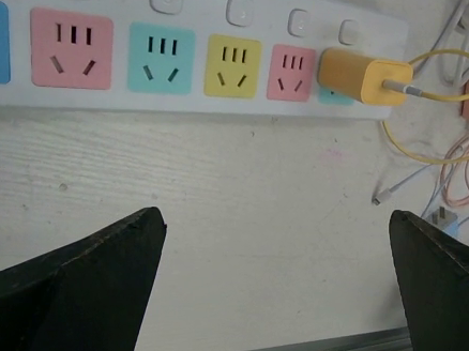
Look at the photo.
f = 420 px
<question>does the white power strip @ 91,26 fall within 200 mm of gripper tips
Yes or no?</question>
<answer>yes</answer>
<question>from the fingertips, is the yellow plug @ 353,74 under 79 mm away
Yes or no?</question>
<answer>no</answer>
